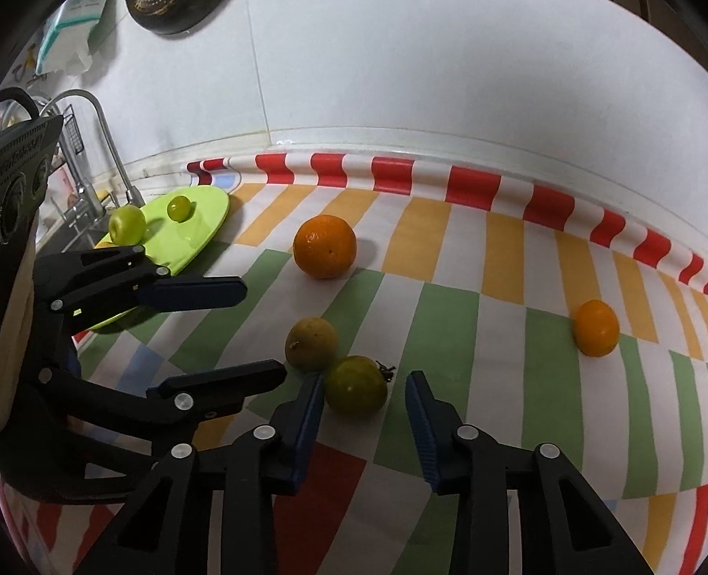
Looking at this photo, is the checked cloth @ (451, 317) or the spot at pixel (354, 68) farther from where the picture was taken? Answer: The spot at pixel (354, 68), I'd say.
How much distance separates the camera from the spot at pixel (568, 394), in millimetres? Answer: It's roughly 114 millimetres from the lens.
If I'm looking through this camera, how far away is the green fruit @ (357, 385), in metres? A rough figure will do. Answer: Close to 0.11 metres.
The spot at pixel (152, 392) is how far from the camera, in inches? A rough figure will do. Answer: The spot at pixel (152, 392) sits about 3 inches away.
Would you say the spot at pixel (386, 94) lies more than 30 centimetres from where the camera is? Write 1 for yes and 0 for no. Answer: 0
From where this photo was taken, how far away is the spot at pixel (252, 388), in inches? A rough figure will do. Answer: Roughly 4 inches.
